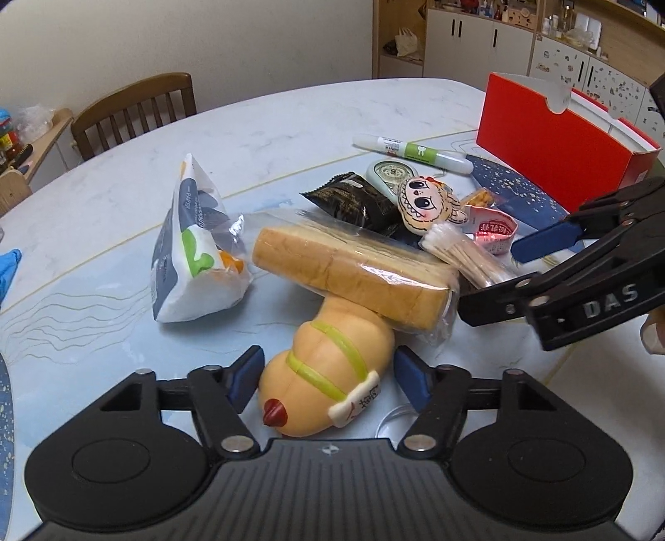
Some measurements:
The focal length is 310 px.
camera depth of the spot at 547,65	50 inches.
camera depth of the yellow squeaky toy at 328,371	5 inches.
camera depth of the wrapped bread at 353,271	6 inches.
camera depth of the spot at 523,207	11 inches.
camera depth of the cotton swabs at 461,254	7 inches.
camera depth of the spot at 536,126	11 inches.
